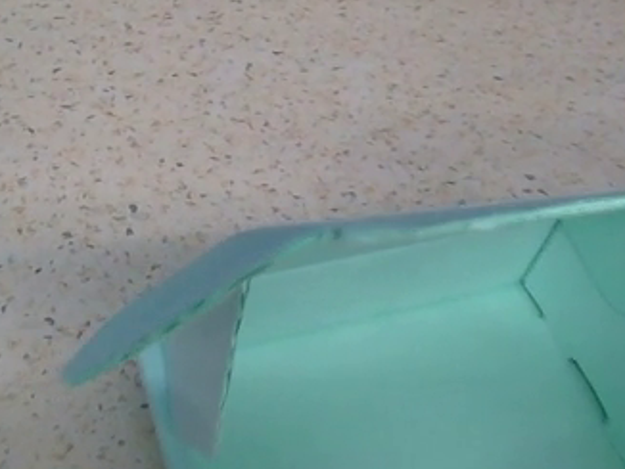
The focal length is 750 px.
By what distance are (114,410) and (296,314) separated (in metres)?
0.066

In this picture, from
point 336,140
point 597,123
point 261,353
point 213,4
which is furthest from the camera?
point 213,4

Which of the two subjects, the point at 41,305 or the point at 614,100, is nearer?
the point at 41,305

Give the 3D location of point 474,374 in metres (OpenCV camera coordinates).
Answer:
(0.057, 0.049, 0.258)

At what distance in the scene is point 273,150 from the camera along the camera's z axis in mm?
321

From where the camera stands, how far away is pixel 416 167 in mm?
324

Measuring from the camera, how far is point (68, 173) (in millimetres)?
299

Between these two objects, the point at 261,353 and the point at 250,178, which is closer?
the point at 261,353

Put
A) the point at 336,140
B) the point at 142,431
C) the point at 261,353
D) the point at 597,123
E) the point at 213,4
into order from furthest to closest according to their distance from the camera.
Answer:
1. the point at 213,4
2. the point at 597,123
3. the point at 336,140
4. the point at 261,353
5. the point at 142,431

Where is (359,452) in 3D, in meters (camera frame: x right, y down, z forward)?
(0.015, 0.069, 0.234)

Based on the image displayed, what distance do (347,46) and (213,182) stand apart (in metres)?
0.118

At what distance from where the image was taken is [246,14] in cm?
38.5

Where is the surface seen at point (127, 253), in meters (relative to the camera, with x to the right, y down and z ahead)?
(-0.068, 0.007, 0.276)

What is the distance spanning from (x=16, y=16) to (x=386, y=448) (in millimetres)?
270

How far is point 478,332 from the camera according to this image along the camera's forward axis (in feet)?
0.884

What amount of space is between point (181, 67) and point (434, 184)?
130 mm

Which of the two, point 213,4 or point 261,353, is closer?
point 261,353

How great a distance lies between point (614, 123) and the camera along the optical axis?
1.190 ft

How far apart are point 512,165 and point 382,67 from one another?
0.083 m

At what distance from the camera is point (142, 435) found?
0.230 metres

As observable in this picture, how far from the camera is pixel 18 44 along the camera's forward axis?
347 millimetres

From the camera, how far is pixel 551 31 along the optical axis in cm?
40.9

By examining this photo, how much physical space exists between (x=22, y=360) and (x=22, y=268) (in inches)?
1.52
